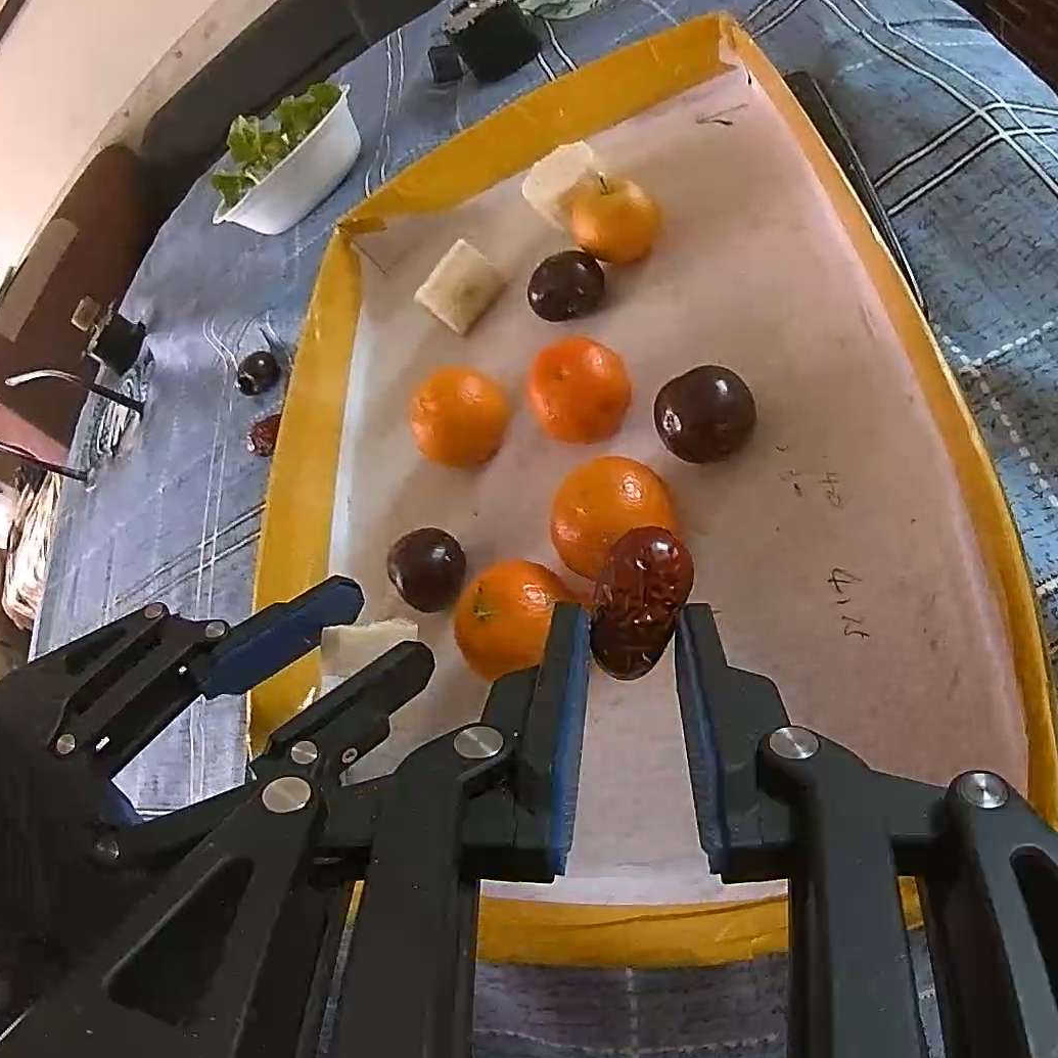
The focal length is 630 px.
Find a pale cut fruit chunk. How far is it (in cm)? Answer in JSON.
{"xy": [465, 280], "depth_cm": 24.9}
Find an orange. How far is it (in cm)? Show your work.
Position in the image: (607, 497)
Endpoints: (553, 541), (661, 480)
Size in pixels = √((661 − 553)² + (541 − 480)²) = 124 px
Actual size ≈ 3.5 cm
Depth = focal length × actual size ÷ size in pixels = 630 × 3.5 ÷ 124 = 17.8 cm
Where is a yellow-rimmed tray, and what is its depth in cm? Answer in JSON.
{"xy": [783, 280], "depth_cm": 20.3}
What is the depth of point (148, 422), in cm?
43.4
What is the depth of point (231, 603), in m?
0.28
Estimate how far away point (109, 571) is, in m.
0.37
